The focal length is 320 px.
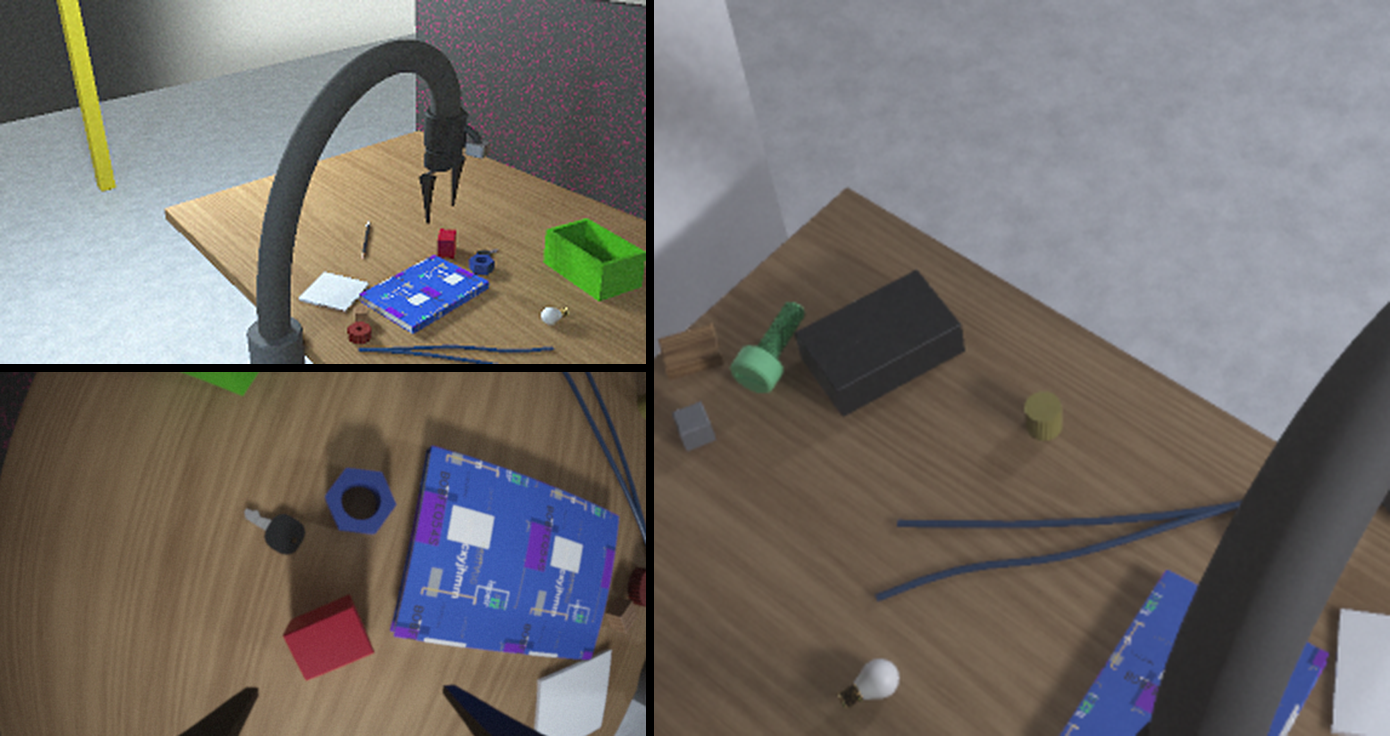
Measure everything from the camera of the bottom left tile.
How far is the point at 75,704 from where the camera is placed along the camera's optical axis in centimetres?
22.6

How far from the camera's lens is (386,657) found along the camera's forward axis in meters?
0.22

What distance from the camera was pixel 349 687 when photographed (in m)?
0.22

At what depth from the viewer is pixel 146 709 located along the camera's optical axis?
223mm

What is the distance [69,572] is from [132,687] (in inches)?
4.51

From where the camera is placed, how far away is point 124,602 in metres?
0.22

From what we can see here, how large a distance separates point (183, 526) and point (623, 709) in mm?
477

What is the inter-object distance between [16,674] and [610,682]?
648 millimetres

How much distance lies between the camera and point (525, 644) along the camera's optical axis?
0.20m

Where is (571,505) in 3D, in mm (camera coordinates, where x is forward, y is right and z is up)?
(193, 192, 38)

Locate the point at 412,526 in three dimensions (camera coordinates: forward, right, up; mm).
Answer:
(211, 61, 19)

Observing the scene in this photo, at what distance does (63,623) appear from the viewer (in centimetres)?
22.3

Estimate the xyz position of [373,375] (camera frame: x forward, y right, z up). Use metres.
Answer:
(0.208, 0.036, 0.131)

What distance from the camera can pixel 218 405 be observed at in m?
0.21

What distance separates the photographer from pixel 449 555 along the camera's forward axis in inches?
7.77

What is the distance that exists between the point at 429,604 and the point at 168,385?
0.843ft
